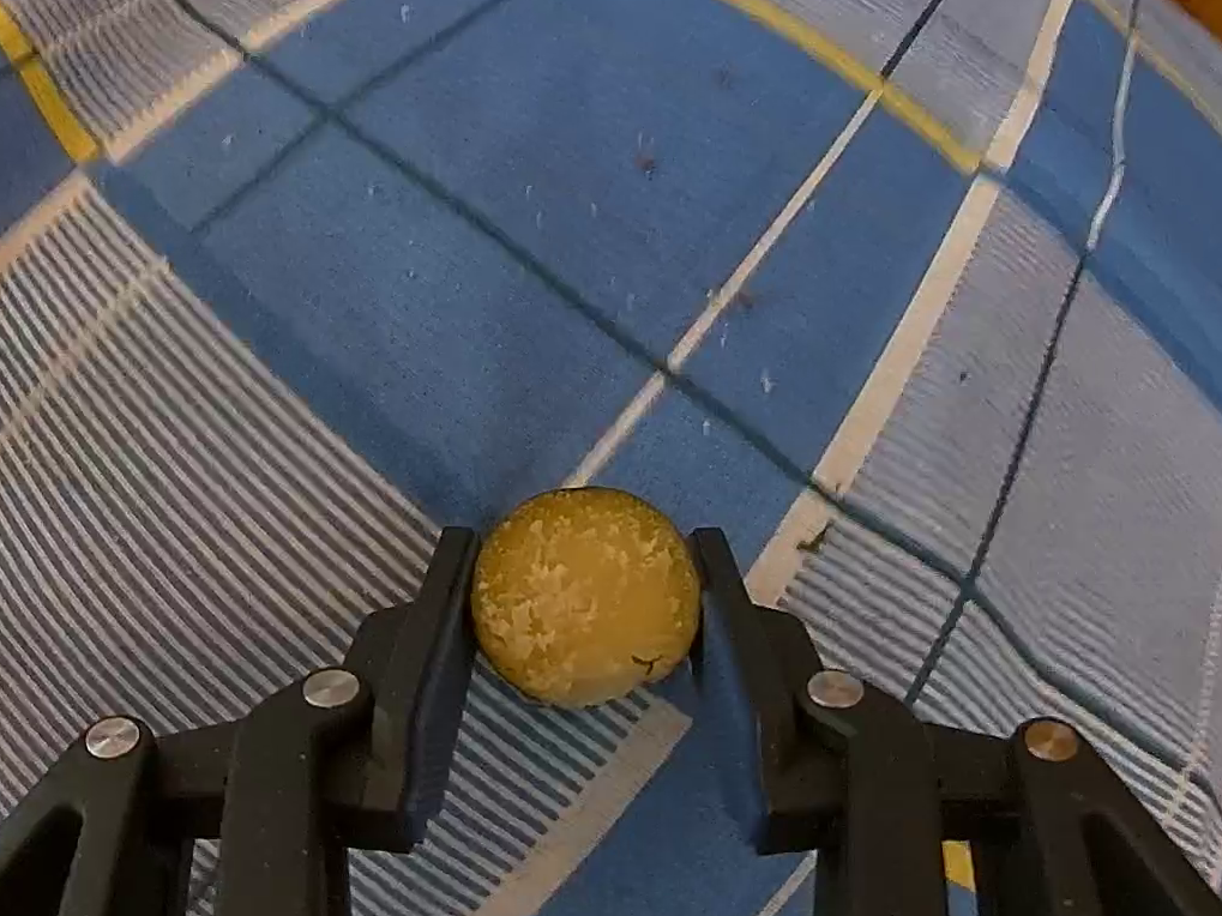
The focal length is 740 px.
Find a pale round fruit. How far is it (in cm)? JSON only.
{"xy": [585, 600], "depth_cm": 9.9}
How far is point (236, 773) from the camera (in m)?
0.061
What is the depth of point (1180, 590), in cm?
13.9
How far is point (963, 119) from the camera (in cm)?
18.6
